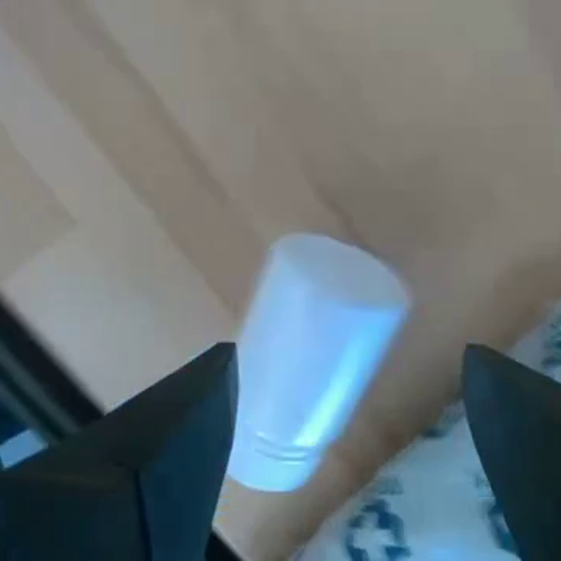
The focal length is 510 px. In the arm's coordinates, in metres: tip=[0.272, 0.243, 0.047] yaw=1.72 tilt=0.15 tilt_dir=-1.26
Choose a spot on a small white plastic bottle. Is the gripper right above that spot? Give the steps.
Small white plastic bottle: pixel (312, 359)
Spot straight below the gripper: (356, 328)
Offset right in the picture ≈ -0.010 m
Offset up in the picture ≈ -0.009 m
Picture right, in the arm's axes = (cos(yaw), sin(yaw)) = (cos(1.72), sin(1.72)) = (-0.149, 0.989)
Picture up, in the arm's axes = (-sin(yaw), cos(yaw)) = (-0.989, -0.149)
Move = offset right × picture right + offset up × picture up = -0.010 × (-0.149, 0.989) + (-0.009) × (-0.989, -0.149) = (0.010, -0.009) m
Goal = tip + move = (0.272, 0.243) + (0.010, -0.009) = (0.282, 0.234) m
Length of the move = √(0.010² + (-0.009)²) = 0.013 m
Lined up (within 0.02 m)? 0.013 < 0.02, so yes
